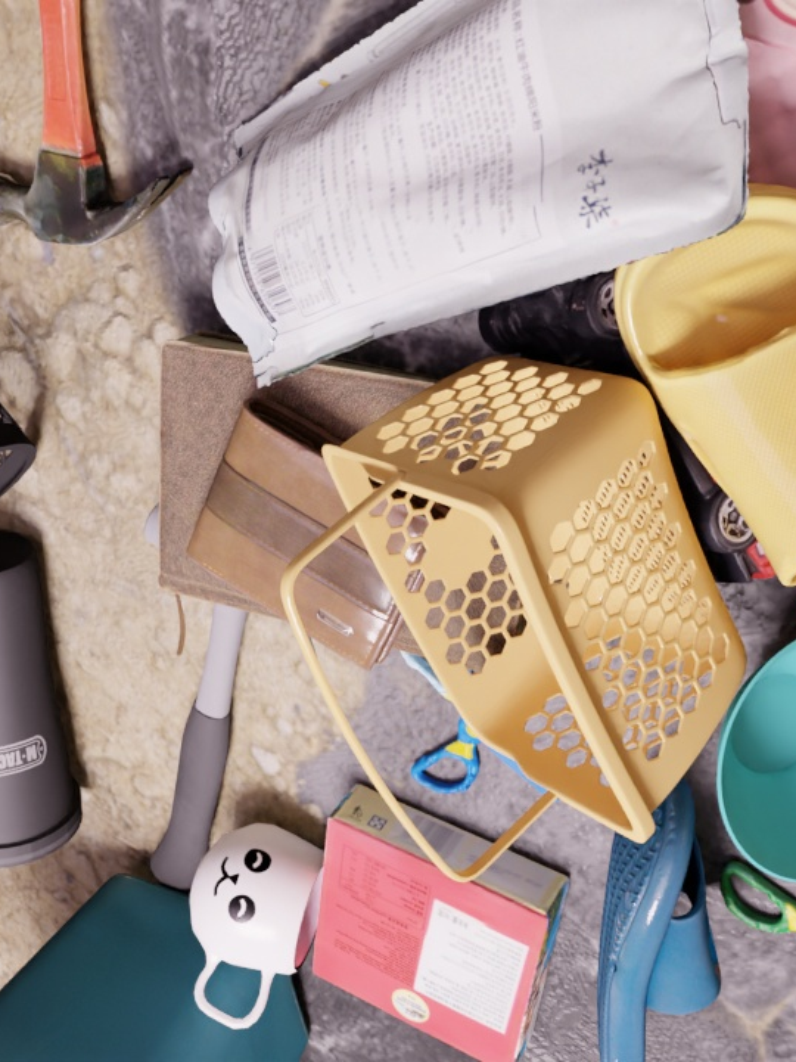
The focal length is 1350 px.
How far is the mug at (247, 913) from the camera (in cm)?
85.0
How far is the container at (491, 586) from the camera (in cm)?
56.7
